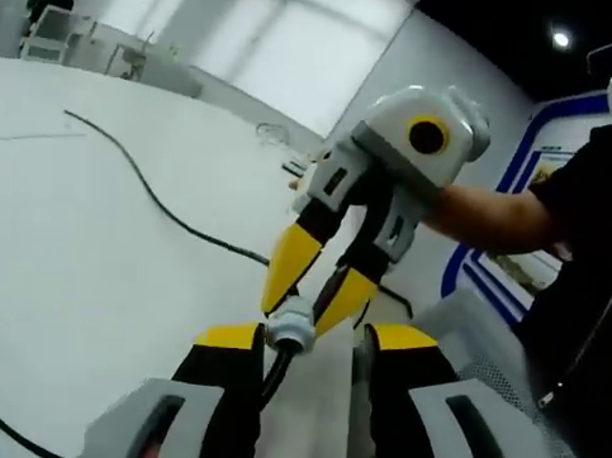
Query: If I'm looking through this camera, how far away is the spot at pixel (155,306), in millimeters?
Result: 215 millimeters
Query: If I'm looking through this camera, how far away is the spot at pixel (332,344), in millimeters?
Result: 315 millimeters
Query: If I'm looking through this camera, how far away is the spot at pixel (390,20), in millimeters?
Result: 1918 millimeters
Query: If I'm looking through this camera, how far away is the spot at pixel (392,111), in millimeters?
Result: 153 millimeters
